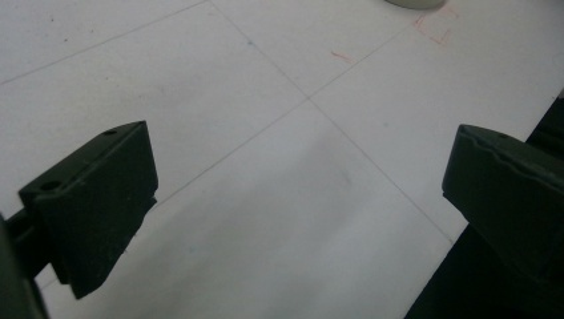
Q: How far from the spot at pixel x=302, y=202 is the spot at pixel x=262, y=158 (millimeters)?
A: ~30 mm.
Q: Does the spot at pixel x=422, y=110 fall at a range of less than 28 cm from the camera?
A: Yes.
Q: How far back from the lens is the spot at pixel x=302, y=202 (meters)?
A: ~0.140 m.
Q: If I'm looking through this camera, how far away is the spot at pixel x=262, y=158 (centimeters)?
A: ~14.6 cm.
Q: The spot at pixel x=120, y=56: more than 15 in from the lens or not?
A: No.
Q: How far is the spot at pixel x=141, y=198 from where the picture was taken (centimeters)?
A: ~7.4 cm.
